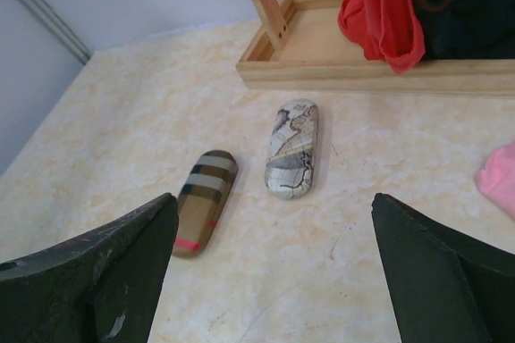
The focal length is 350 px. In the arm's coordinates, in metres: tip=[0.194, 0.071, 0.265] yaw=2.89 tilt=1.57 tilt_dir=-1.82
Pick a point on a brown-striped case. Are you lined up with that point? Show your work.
Brown-striped case: at (206, 191)
Spot straight below the gripper: (369, 335)
Gap right in the image ≈ -0.183 m
Gap up in the image ≈ 0.180 m
Image right, in the arm's axes = (cos(yaw), sin(yaw)) = (cos(2.89), sin(2.89)) = (-0.969, 0.249)
Image up, in the arm's axes = (-sin(yaw), cos(yaw)) = (-0.249, -0.969)
Move = gap right × image right + gap up × image up = -0.183 × (-0.969, 0.249) + 0.180 × (-0.249, -0.969) = (0.133, -0.220) m
Goal = tip + move = (0.194, 0.071) + (0.133, -0.220) = (0.327, -0.149) m
Distance to move = √(0.133² + (-0.220)²) = 0.257 m
Lined up (within 0.02 m)? 0.257 ≥ 0.02, so no
